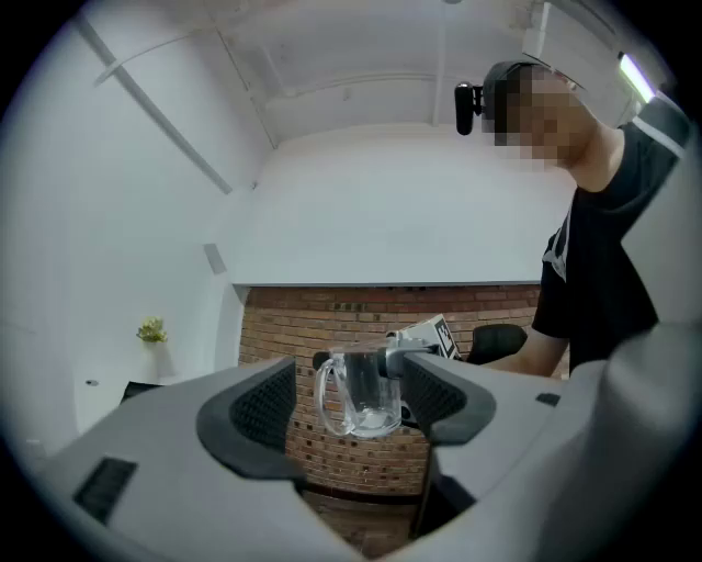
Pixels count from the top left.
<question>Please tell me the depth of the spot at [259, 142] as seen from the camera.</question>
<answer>1.226 m</answer>
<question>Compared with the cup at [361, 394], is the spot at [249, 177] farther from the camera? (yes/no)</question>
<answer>yes</answer>
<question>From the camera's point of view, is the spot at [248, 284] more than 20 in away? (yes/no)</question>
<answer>yes</answer>
